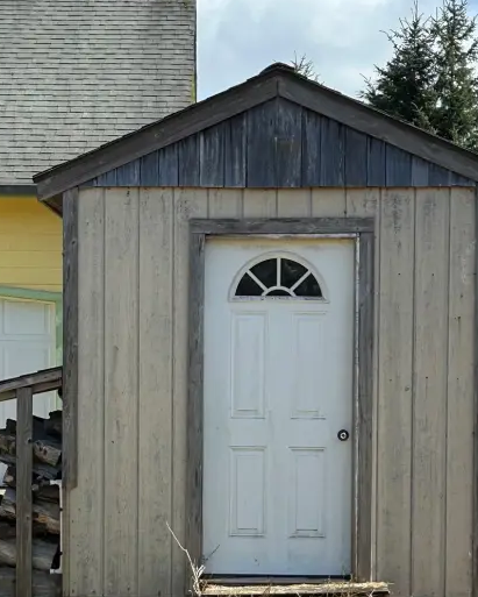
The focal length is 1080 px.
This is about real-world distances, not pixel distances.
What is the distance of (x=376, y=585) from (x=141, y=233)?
250cm

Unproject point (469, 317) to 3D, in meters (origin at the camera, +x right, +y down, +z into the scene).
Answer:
(1.37, 0.11, 6.40)

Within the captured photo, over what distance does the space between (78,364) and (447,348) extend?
2.21 metres

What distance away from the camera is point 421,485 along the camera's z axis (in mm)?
6387

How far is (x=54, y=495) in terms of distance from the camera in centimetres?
660

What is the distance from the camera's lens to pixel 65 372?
649 cm

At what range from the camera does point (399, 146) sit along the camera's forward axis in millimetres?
6399

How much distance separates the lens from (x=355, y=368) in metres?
6.44

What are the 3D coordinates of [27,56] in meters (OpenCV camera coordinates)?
(-2.54, -2.90, 13.13)

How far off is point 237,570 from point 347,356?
146 cm

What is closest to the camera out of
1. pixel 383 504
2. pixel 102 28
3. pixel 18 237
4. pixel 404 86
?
pixel 383 504

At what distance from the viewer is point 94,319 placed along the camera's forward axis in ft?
21.3

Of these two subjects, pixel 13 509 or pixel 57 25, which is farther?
pixel 57 25

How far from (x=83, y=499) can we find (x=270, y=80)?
2731mm

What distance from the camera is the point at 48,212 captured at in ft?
37.3

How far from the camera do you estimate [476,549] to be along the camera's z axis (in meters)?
6.34

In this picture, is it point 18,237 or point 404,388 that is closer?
point 404,388

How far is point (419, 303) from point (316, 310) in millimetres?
613

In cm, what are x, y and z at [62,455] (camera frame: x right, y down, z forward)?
(-108, 96, 655)

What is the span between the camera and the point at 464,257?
6.41 m

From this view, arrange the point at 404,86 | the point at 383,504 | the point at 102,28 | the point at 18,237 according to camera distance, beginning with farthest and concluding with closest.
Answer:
1. the point at 404,86
2. the point at 102,28
3. the point at 18,237
4. the point at 383,504

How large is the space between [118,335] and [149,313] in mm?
232

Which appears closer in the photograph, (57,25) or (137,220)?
(137,220)
